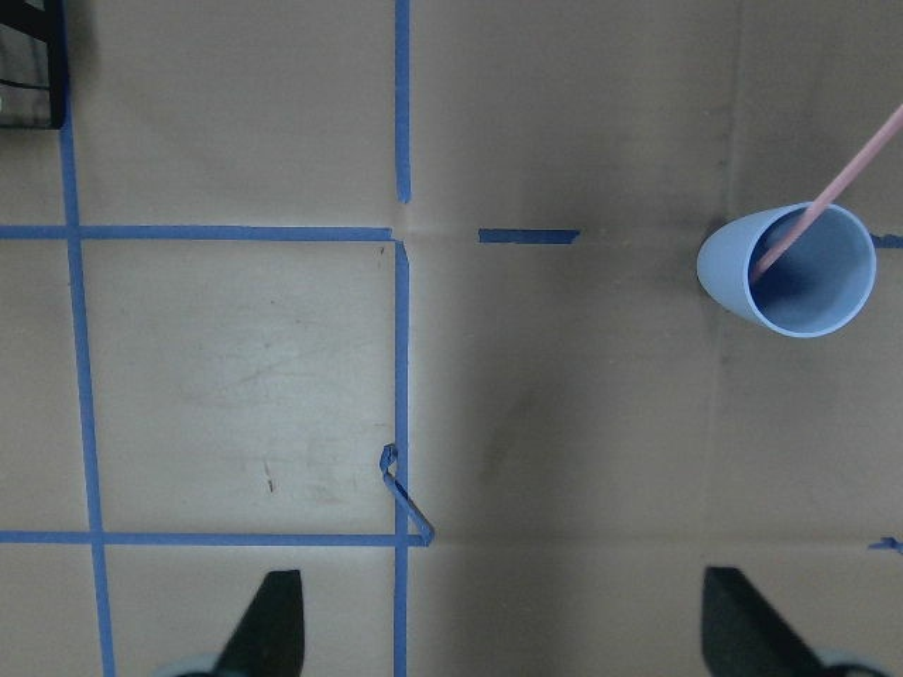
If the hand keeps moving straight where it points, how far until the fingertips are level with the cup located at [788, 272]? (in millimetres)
about 302 mm
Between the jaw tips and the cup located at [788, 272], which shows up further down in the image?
the jaw tips
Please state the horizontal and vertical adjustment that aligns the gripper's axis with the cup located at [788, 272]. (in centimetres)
right 21.9 cm, up 7.3 cm
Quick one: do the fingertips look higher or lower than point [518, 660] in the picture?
higher
